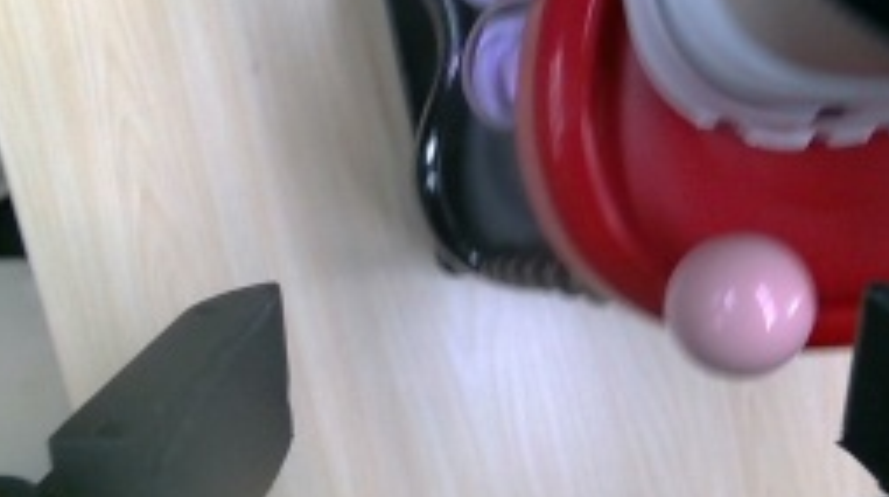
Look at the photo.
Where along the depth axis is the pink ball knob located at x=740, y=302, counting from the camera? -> approx. 15.6 centimeters
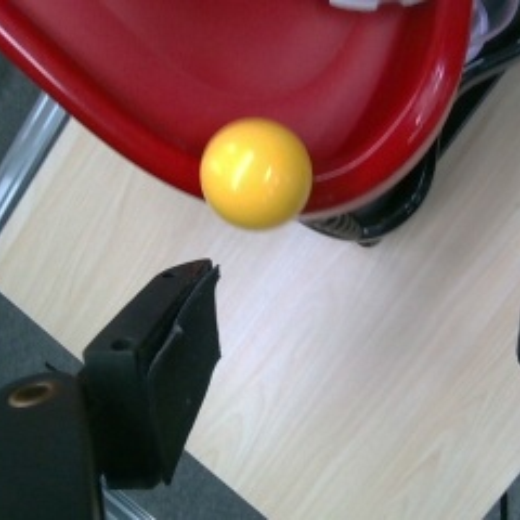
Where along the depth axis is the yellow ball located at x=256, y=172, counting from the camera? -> approx. 12.4 centimeters
